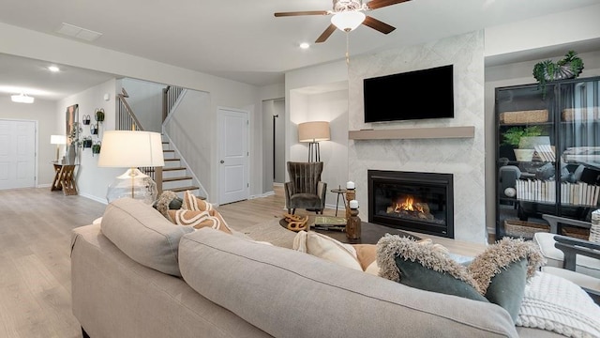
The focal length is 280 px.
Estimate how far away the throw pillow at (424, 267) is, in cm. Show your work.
Edge pixels: (378, 275), (487, 299)
Real size ~ 28.4 cm
Size in the image = sqrt((487 - 378)**2 + (299 - 275)**2) = 112 px
Distance = focal length * real size / size in the image = 280 * 28.4 / 112 = 71.0 cm
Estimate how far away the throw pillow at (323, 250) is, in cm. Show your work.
Edge pixels: (292, 245), (362, 268)
Real size ~ 26.7 cm
Size in the image = sqrt((362 - 292)**2 + (268 - 245)**2) = 74 px
Distance = focal length * real size / size in the image = 280 * 26.7 / 74 = 101.0 cm
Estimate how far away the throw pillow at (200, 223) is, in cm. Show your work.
Edge pixels: (168, 215), (226, 223)
Real size ~ 32.0 cm
Size in the image = sqrt((226 - 168)**2 + (223 - 215)**2) = 59 px
Distance = focal length * real size / size in the image = 280 * 32.0 / 59 = 151.9 cm
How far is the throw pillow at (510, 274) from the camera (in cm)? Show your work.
Edge pixels: (534, 243), (487, 300)
Real size ~ 19.9 cm
Size in the image = sqrt((534 - 487)**2 + (300 - 243)**2) = 74 px
Distance = focal length * real size / size in the image = 280 * 19.9 / 74 = 75.3 cm
